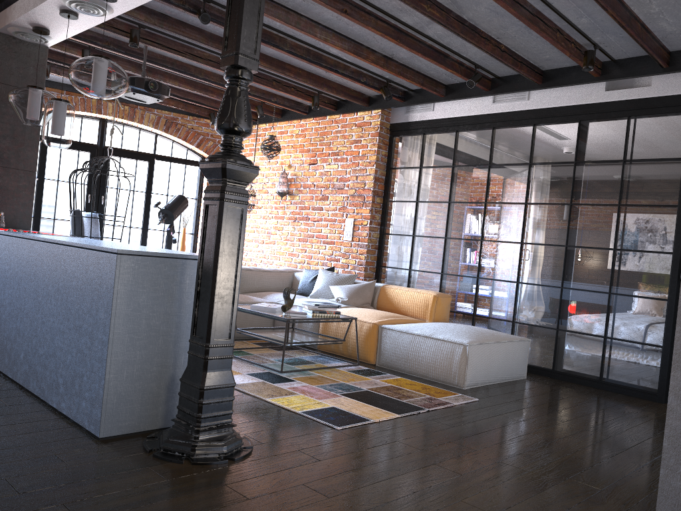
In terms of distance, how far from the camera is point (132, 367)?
2.65m

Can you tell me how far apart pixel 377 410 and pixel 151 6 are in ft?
11.8

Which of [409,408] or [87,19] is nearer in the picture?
[409,408]

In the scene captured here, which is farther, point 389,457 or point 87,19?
point 87,19

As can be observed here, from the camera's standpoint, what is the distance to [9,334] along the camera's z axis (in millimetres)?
3444

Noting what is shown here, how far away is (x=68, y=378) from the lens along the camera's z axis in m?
2.83

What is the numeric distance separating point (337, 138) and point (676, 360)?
241 inches

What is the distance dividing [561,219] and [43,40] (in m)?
4.66

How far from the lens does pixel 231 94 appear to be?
8.45ft

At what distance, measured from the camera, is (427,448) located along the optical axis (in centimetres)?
293

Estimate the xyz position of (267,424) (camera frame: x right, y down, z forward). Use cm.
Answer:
(-38, 86, 306)

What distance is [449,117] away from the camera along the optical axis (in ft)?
20.3

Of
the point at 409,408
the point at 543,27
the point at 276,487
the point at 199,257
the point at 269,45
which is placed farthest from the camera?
the point at 269,45

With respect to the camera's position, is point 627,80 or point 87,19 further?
point 627,80

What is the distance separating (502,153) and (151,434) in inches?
171

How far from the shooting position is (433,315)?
5578mm

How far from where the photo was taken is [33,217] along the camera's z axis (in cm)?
779

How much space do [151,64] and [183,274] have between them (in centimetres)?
390

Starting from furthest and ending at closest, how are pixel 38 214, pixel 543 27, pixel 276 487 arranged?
pixel 38 214
pixel 543 27
pixel 276 487

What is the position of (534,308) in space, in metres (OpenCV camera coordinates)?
(1.79, 0.45, 5.45)

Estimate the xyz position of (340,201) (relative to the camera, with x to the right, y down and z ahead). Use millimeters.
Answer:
(-4, -688, 6997)

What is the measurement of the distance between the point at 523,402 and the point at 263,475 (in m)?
2.40

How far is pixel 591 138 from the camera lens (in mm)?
5181
